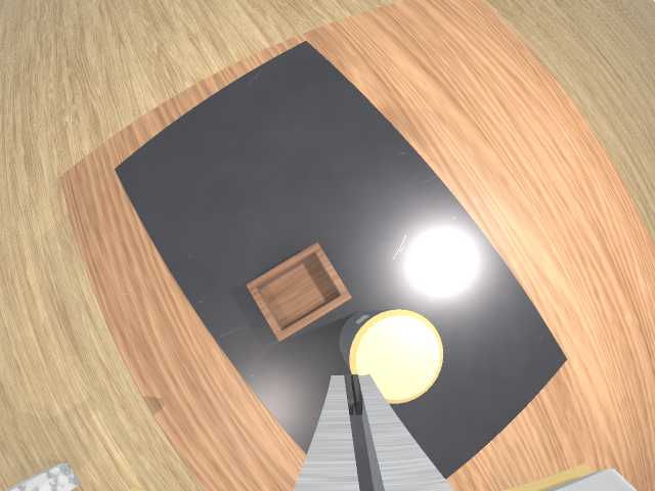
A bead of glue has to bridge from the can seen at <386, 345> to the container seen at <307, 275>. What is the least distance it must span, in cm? Approximately 1.6 cm.
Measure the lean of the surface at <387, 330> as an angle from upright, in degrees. Approximately 90°.
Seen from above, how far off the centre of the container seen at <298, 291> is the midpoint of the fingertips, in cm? Approximately 5.3 cm.
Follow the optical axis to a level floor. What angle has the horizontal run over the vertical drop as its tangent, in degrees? Approximately 10°.
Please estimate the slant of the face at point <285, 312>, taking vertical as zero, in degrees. Approximately 90°.
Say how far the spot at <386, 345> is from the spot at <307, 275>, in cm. Approximately 14.0 cm.
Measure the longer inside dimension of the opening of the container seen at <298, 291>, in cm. Approximately 6.5 cm.
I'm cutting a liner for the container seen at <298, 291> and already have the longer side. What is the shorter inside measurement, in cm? Approximately 4.7 cm.
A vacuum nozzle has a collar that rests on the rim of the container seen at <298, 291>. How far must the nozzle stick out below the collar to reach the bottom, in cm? Approximately 2.4 cm.
